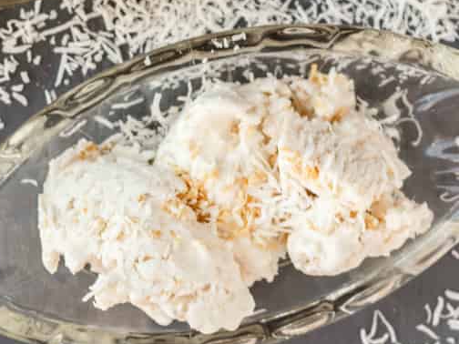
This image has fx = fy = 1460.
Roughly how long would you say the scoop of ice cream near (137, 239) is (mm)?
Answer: It measures roughly 70 millimeters.
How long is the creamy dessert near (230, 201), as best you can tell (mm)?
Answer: 105 millimeters end to end.
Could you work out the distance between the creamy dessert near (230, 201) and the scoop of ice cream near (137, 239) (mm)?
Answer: Just about 29 millimeters.
